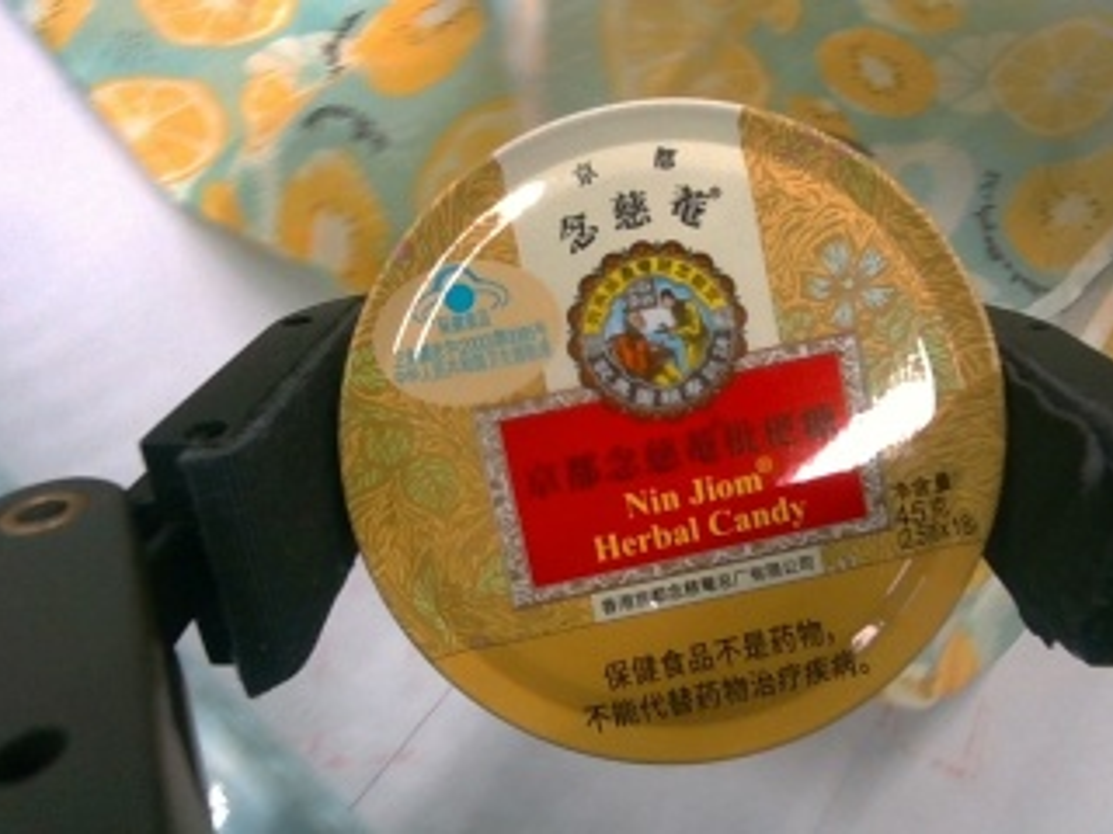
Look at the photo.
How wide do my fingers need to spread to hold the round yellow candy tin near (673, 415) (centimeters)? Around 6 centimetres.
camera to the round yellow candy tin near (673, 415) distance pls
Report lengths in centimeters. Around 7 centimetres.
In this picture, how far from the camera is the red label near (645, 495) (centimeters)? Around 7 centimetres.
